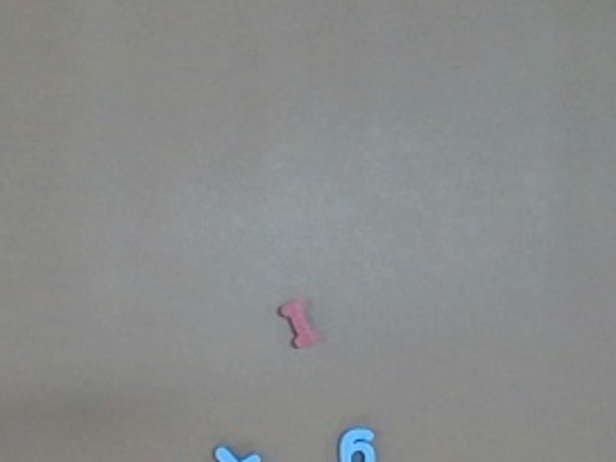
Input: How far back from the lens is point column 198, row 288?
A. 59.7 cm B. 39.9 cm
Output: A. 59.7 cm
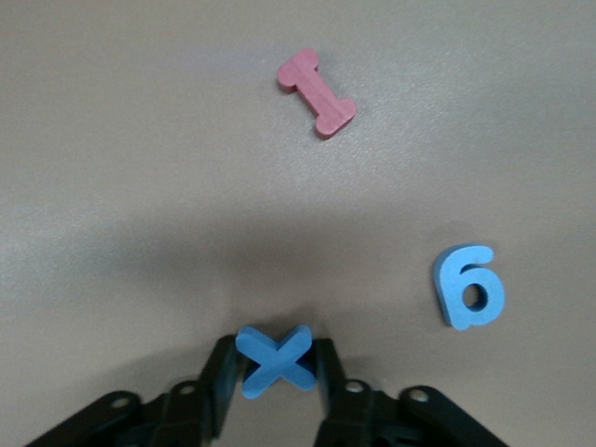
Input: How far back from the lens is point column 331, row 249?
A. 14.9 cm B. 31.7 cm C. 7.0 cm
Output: A. 14.9 cm
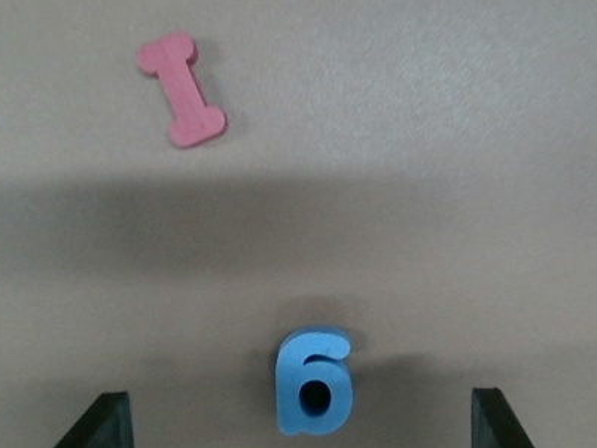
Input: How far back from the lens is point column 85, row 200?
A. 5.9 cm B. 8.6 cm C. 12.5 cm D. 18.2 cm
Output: D. 18.2 cm
